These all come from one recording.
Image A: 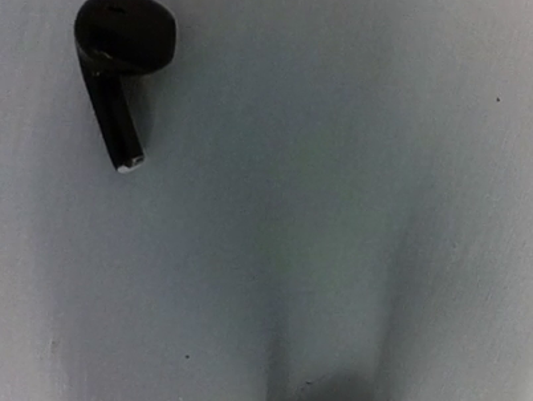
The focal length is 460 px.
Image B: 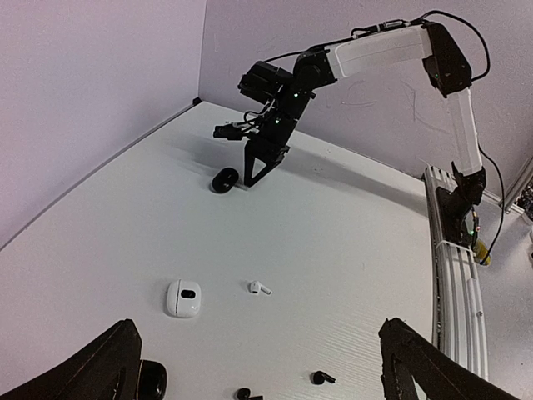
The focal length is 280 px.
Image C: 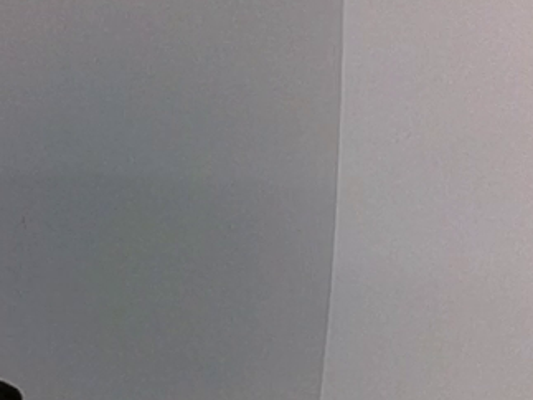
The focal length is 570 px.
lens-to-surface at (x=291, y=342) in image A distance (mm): 90
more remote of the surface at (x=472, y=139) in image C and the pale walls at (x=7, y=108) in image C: surface at (x=472, y=139) in image C
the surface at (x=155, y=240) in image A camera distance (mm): 88
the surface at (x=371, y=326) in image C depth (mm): 672
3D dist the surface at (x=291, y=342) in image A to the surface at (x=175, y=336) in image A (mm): 24
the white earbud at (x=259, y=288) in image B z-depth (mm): 392
